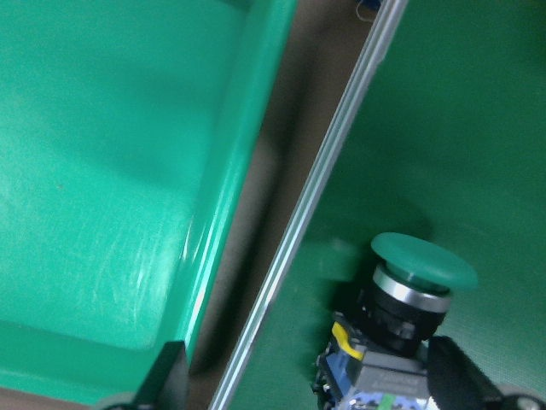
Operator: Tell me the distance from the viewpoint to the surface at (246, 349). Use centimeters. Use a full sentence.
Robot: In this image, the depth of the surface at (246, 349) is roughly 16.2cm.
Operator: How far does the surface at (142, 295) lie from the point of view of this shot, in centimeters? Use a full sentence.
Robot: The camera sees the surface at (142, 295) at a depth of 22.3cm.
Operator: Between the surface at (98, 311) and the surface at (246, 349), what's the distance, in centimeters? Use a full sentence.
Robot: The distance of the surface at (98, 311) from the surface at (246, 349) is about 10.6cm.
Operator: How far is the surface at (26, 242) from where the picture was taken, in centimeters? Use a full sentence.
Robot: The range from the camera to the surface at (26, 242) is 21.0cm.
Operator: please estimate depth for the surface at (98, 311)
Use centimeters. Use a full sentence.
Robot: The surface at (98, 311) appears at a camera distance of 22.2cm.
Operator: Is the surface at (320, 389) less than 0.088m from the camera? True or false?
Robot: false
